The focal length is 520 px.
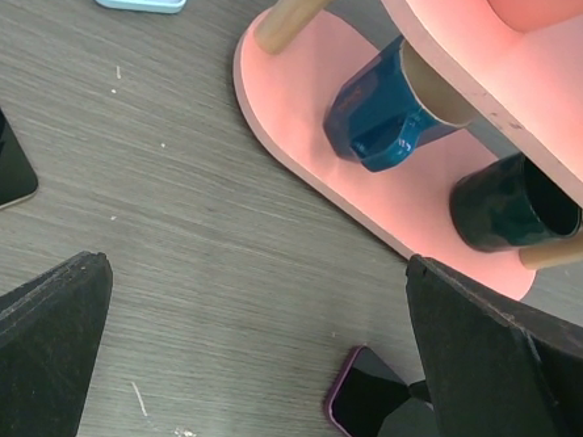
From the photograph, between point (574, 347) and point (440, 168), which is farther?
point (440, 168)

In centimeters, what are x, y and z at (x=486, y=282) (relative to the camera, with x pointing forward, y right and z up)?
(51.4, 19.1, -6.3)

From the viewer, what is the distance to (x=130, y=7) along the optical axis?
1.340 ft

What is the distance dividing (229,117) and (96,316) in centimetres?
31.9

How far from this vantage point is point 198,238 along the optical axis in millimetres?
392

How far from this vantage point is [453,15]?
0.310 metres

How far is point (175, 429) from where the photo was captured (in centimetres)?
34.5

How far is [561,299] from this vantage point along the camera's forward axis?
0.621 meters

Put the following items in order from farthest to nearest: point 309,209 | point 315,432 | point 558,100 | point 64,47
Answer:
point 309,209 → point 315,432 → point 64,47 → point 558,100

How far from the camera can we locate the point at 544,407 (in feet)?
0.267

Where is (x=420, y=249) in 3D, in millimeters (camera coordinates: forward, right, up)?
(477, 118, -29)

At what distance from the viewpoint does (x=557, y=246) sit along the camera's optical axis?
0.515 metres

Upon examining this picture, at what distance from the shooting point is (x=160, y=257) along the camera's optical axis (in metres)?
0.372

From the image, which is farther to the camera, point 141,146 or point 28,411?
point 141,146

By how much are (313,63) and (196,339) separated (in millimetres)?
265

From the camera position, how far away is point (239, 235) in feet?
1.350

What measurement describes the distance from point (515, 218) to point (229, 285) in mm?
257

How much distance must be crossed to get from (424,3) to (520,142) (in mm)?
106

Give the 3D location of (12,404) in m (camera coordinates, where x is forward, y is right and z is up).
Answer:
(0.091, -0.050, -0.034)

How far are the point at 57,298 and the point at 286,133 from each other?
0.337 m

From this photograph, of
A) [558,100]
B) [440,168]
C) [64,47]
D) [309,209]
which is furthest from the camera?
[440,168]

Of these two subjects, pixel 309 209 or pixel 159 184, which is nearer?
pixel 159 184

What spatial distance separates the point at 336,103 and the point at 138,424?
284 millimetres
